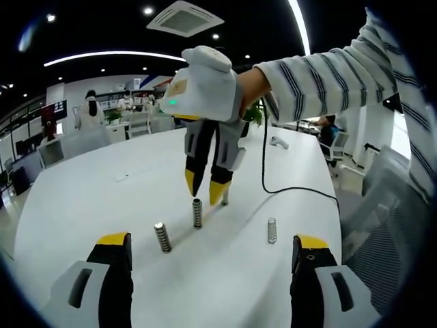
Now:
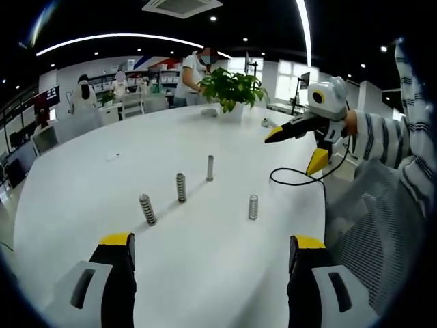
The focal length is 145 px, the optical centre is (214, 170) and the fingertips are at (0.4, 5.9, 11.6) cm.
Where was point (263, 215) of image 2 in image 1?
[281, 238]
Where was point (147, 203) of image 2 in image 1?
[162, 232]
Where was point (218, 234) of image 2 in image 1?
[238, 260]
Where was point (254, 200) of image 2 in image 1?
[272, 223]
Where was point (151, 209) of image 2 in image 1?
[167, 237]
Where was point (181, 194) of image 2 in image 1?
[197, 220]
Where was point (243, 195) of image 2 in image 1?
[260, 218]
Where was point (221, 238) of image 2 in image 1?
[241, 265]
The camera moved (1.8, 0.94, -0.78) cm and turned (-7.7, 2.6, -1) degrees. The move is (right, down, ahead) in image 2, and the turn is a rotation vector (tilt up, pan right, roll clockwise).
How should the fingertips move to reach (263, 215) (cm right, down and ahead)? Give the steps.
In image 1: (281, 238)
Lens distortion: too large to triangulate
Depth ≈ 24.1 cm
Right of the camera ≈ 8.7 cm
Down from the camera ≈ 8.1 cm
Offset = (right, down, depth) − fingertips = (8.7, 8.1, 24.1) − (0.4, 5.9, 11.6) = (8.3, 2.2, 12.5) cm
Between the fingers? no
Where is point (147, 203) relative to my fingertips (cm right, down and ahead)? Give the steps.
In image 1: (162, 232)
Lens distortion: too large to triangulate
Depth ≈ 18.4 cm
Right of the camera ≈ -9.5 cm
Down from the camera ≈ 4.8 cm
Offset = (right, down, depth) − fingertips = (-9.5, 4.8, 18.4) − (0.4, 5.9, 11.6) = (-9.9, -1.1, 6.8) cm
Between the fingers? no
